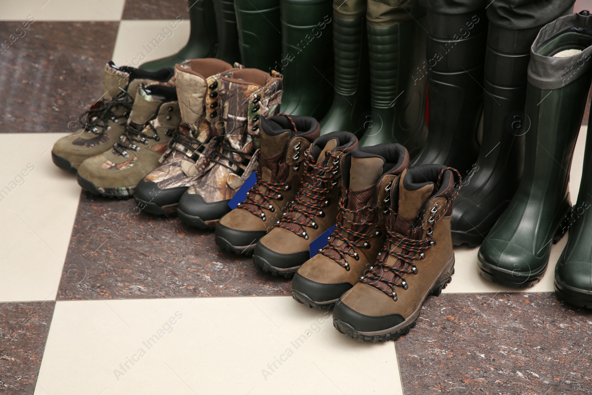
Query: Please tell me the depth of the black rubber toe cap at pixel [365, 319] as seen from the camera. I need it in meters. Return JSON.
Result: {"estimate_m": 1.20}
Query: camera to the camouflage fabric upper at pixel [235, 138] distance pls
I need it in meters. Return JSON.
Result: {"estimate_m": 1.44}
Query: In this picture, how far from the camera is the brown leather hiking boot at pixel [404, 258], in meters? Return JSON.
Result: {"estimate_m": 1.24}
